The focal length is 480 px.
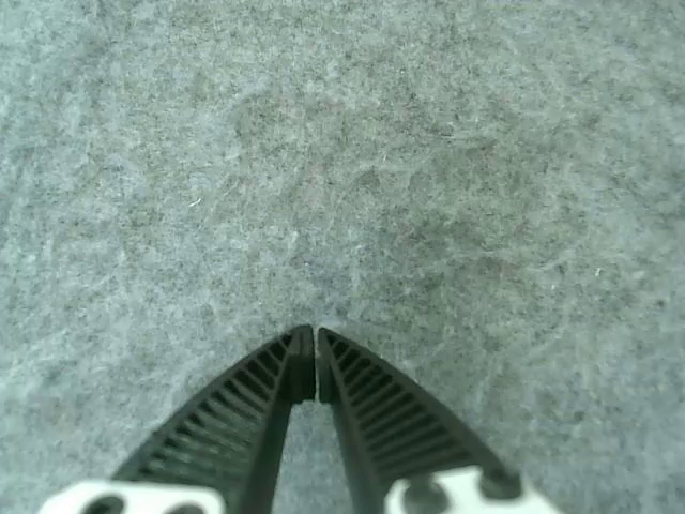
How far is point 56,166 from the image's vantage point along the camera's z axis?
0.16 meters

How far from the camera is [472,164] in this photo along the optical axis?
17.5cm

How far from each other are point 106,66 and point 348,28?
89mm

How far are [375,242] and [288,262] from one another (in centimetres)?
3.0

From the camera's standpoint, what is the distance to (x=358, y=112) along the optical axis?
0.18 metres

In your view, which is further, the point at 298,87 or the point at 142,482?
the point at 298,87

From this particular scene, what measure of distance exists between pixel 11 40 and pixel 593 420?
0.772 ft

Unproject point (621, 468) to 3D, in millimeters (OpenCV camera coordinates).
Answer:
(88, 66, 152)

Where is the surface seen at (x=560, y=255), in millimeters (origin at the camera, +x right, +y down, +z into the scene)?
(77, -1, 169)

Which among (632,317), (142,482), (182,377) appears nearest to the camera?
(142,482)

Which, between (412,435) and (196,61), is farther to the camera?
(196,61)

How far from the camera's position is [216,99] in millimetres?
171

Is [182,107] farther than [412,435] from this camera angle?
Yes

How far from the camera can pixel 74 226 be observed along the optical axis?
0.507ft

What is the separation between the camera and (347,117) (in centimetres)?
17.5

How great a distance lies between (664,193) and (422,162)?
0.09 meters

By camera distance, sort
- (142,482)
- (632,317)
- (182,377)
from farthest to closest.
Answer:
(632,317) > (182,377) > (142,482)

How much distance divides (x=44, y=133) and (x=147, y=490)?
13.6 cm

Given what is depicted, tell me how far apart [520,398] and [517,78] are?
11.9 centimetres

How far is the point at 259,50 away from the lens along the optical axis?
0.18 m

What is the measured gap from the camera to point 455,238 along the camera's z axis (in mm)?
167

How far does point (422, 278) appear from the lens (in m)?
0.16

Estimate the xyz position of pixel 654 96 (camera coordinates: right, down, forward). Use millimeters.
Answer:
(124, -64, 191)
